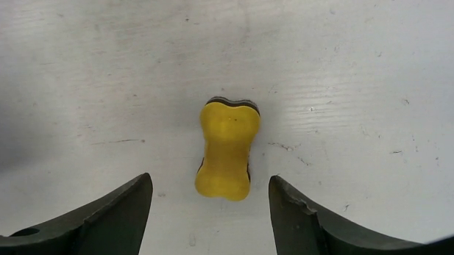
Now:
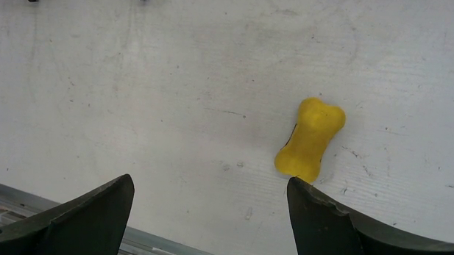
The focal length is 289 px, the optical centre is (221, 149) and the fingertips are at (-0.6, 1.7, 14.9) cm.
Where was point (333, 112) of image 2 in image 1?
[243, 113]
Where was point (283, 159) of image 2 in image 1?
[204, 182]
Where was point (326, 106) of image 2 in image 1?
[232, 108]
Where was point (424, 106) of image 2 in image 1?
[348, 71]
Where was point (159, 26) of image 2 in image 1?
out of view
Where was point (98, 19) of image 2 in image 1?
out of view
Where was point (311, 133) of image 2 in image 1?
[225, 146]
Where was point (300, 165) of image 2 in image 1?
[226, 183]
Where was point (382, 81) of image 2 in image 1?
[290, 54]
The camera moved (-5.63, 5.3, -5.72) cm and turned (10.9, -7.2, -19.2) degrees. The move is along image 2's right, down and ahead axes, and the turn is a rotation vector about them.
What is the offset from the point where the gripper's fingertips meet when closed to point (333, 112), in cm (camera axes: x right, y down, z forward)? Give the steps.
Same point in image 1: (243, 113)
Lens distortion: small
With the camera's turn undone = (243, 113) rotated by (-10.9, 7.2, 19.2) degrees = (281, 183)
Parallax in y = 183 - 112 = 71 px
Pixels from centre = 183 - 149 = 34 px
Depth = (focal length × move down - pixels from centre × move ahead) / parallax = (289 × 5.3 - 34 × (-5.72)) / 71 = (1531.7 - (-194.48)) / 71 = 1726.18 / 71 = 24.3 cm
Right of the camera = (x - centre x) × depth / focal length = (333 - 221) × 24.3 / 289 = 9.4 cm
Down from the camera = (y - centre y) × depth / focal length = (112 - 149) × 24.3 / 289 = -3.1 cm
From the fingertips = (right, down, depth) - fingertips = (9.4, -3.1, 24.3) - (-0.6, 1.7, 14.9) = (10.0, -4.8, 9.4) cm
Would closing now pinch that exact spot? no
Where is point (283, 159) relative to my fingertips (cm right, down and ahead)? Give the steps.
Same point in image 1: (204, 182)
Lens distortion: small
With the camera's turn undone = (204, 182) rotated by (-10.9, 7.2, 19.2) degrees = (220, 237)
Parallax in y = 237 - 159 = 78 px
Pixels from centre = 237 - 149 = 88 px
Depth = (focal length × move down - pixels from centre × move ahead) / parallax = (289 × 5.3 - 88 × (-5.72)) / 78 = (1531.7 - (-503.36)) / 78 = 2035.06 / 78 = 26.1 cm
Right of the camera = (x - centre x) × depth / focal length = (283 - 221) × 26.1 / 289 = 5.6 cm
Down from the camera = (y - centre y) × depth / focal length = (159 - 149) × 26.1 / 289 = 0.9 cm
From the fingertips = (right, down, depth) - fingertips = (5.6, 0.9, 26.1) - (-0.6, 1.7, 14.9) = (6.2, -0.8, 11.2) cm
Would closing now pinch that exact spot? no
